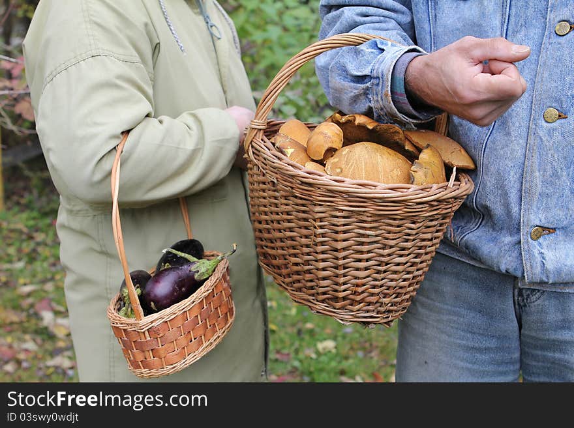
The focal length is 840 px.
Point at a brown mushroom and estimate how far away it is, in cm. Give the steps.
Pixel: (374, 133)
Opposite edges: (329, 117), (419, 150)
Apparent span = sqrt((419 - 329)^2 + (150 - 117)^2) = 96 px
True span ≈ 15.5 cm
Depth = focal length * true span / apparent span = 840 * 15.5 / 96 = 135.6 cm
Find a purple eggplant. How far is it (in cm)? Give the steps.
Pixel: (178, 281)
Opposite edges: (142, 303), (235, 245)
Apparent span = sqrt((235 - 142)^2 + (303 - 245)^2) = 110 px
True span ≈ 17.0 cm
Depth = focal length * true span / apparent span = 840 * 17.0 / 110 = 129.8 cm
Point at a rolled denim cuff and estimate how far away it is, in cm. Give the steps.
Pixel: (402, 94)
Opposite edges: (396, 60), (419, 120)
Apparent span = sqrt((419 - 396)^2 + (120 - 60)^2) = 64 px
True span ≈ 9.9 cm
Depth = focal length * true span / apparent span = 840 * 9.9 / 64 = 129.9 cm
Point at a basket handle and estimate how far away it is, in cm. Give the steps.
Pixel: (295, 68)
Opposite edges: (257, 105), (402, 44)
Apparent span = sqrt((402 - 257)^2 + (105 - 44)^2) = 157 px
True span ≈ 24.8 cm
Depth = focal length * true span / apparent span = 840 * 24.8 / 157 = 132.7 cm
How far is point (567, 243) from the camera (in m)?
1.313
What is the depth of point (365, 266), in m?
1.251
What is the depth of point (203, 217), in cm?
148.3
